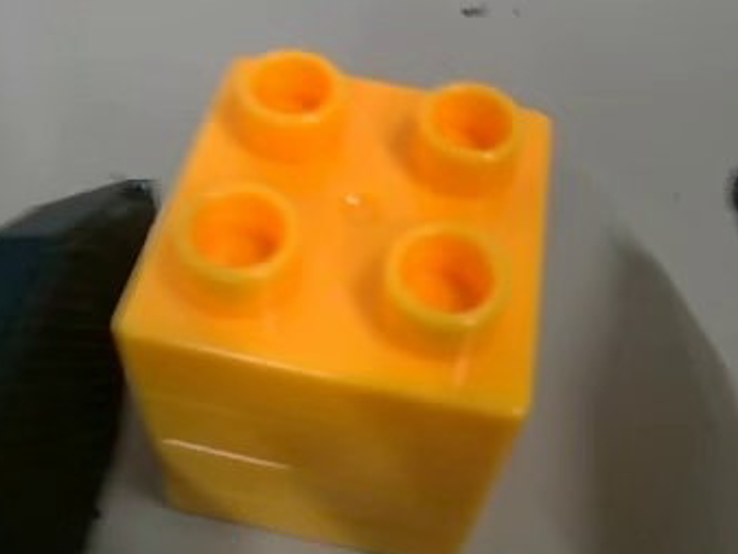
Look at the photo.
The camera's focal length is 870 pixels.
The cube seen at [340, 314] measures 0.034 m across.
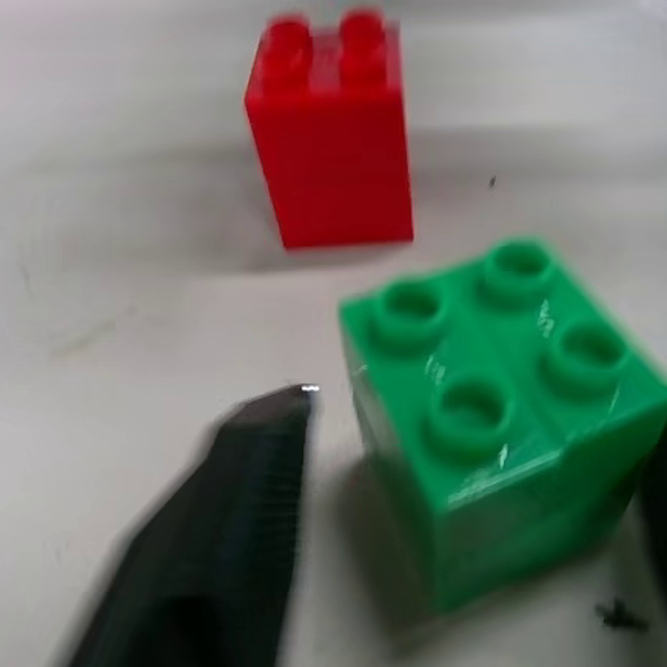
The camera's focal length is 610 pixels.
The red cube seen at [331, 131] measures 0.031 m across.
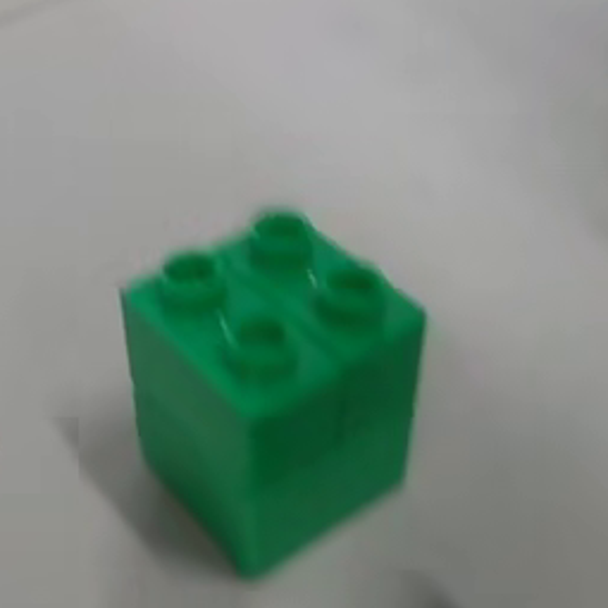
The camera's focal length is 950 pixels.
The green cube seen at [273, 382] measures 0.047 m across.
